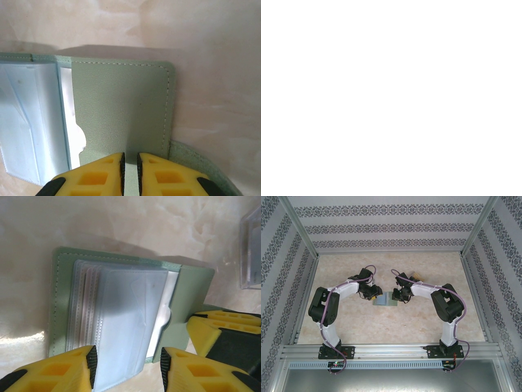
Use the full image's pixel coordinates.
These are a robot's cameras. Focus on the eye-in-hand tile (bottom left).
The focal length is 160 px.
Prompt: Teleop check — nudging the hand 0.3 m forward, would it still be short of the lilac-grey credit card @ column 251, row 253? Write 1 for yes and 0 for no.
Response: 0

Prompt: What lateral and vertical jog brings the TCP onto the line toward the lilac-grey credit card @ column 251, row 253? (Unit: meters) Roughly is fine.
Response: The move is 0.15 m to the right and 0.03 m up.

